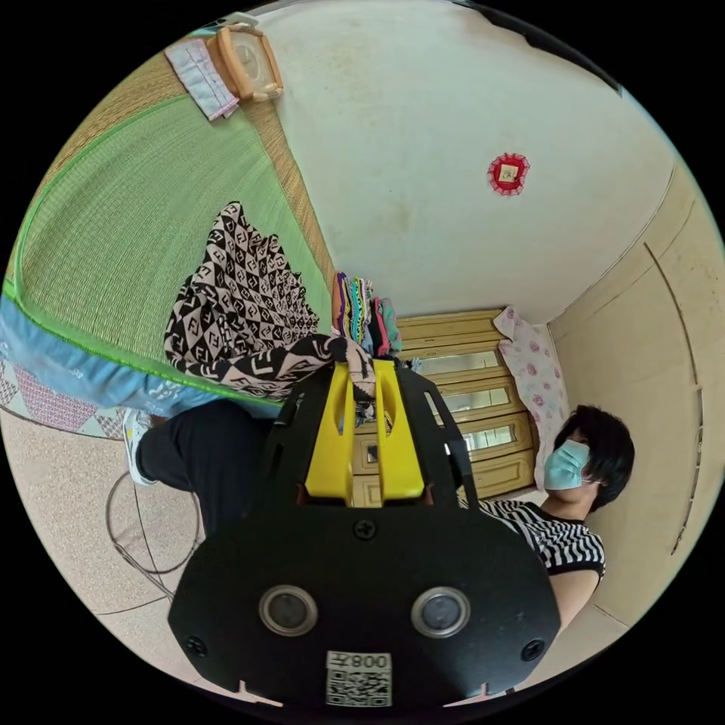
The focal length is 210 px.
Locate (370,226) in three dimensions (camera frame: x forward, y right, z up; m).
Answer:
(0.972, 0.025, 0.752)

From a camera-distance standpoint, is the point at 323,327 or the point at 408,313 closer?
the point at 323,327

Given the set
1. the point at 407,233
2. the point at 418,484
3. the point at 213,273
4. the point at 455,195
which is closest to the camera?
the point at 418,484

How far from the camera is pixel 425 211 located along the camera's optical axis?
0.881 metres

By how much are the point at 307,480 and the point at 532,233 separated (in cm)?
166.0

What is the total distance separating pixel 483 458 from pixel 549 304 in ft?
5.822

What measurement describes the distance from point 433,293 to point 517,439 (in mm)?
1421

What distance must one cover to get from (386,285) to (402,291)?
154mm

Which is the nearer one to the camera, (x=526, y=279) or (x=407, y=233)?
(x=407, y=233)

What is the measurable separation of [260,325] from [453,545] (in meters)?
0.419

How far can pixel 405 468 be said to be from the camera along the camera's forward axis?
69 mm

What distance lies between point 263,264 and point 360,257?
0.917 metres

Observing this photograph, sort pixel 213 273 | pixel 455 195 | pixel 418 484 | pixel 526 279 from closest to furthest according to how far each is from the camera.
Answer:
pixel 418 484 → pixel 213 273 → pixel 455 195 → pixel 526 279

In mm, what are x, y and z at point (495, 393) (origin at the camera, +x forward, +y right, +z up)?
(1635, 1114, -199)

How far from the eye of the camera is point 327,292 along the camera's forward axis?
3.404 ft

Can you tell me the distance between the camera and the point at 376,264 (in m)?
1.256

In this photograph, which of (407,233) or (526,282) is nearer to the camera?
(407,233)

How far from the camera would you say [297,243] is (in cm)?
66.5

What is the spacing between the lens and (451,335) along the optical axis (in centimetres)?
177.5

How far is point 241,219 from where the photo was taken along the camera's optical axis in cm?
29.5

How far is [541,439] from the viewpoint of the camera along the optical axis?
4.203 ft

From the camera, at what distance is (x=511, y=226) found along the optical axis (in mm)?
910

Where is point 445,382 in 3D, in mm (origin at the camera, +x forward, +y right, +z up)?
(1704, 669, -98)
